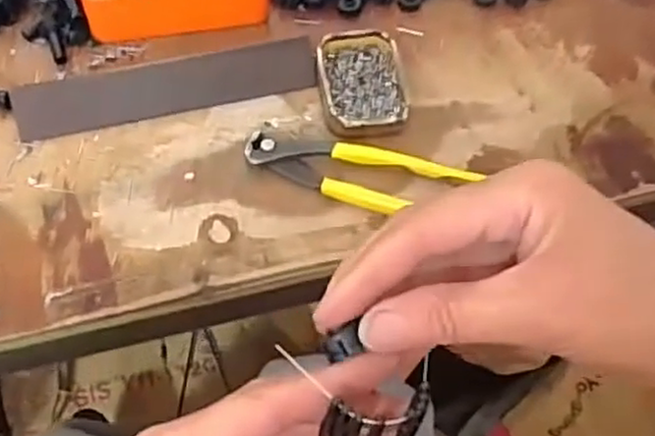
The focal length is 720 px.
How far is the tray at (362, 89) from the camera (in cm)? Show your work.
Endpoints: (362, 31), (362, 135)
Physical size ≈ 7.7 cm
Apparent size = 135 - 31 = 104 px
Depth = focal length * physical size / apparent size = 720 * 7.7 / 104 = 53.3 cm
